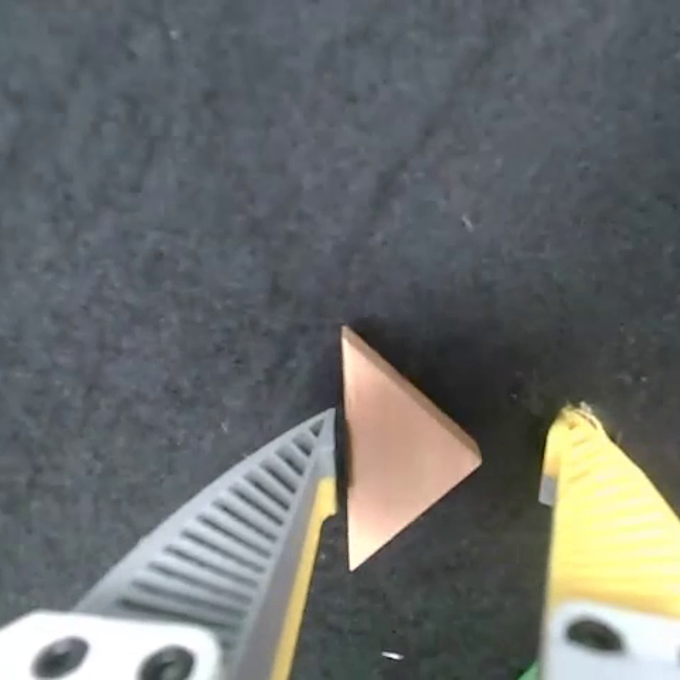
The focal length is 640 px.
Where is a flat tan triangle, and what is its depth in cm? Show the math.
Pixel: (391, 446)
Endpoints: (347, 448), (476, 444)
Apparent span = √((476 − 347)² + (448 − 444)²) = 129 px
Real span ≈ 2.3 cm
Depth = focal length × real span ÷ apparent span = 640 × 2.3 ÷ 129 = 11.4 cm
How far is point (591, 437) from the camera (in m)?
0.115
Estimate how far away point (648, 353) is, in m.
0.117
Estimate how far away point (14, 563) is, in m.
0.130
